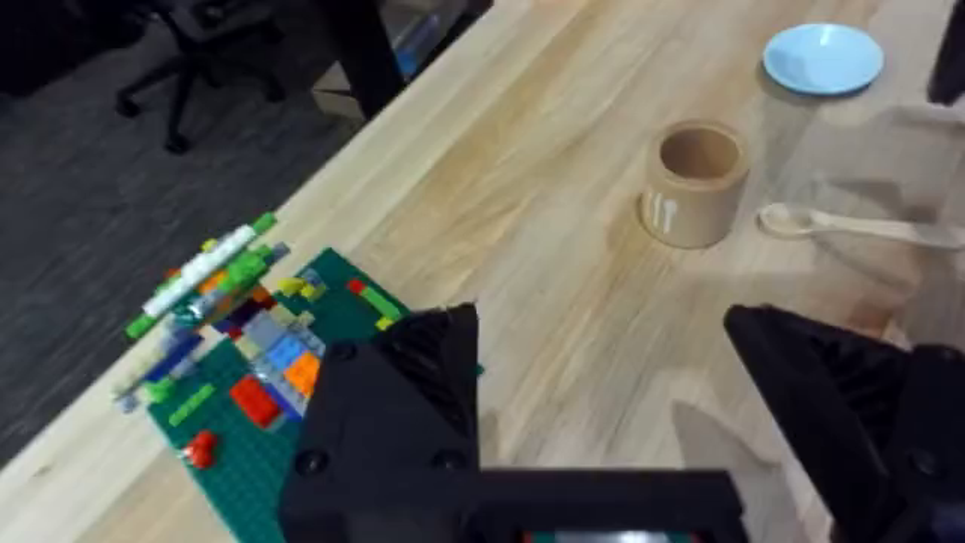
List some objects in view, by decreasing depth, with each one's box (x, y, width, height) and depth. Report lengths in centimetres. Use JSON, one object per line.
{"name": "black office chair", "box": [116, 0, 169, 154], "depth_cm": 203.2}
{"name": "light blue plate", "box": [763, 24, 121, 71], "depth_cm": 42.0}
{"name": "brown cup", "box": [639, 121, 110, 128], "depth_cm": 35.4}
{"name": "wooden spoon", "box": [757, 204, 208, 46], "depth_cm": 35.0}
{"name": "red lego brick", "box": [229, 374, 51, 54], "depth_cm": 32.7}
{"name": "green lego baseplate", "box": [148, 249, 261, 294], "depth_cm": 31.8}
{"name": "white lego piece", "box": [142, 225, 116, 93], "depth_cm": 28.3}
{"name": "orange lego brick", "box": [283, 351, 38, 46], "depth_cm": 27.1}

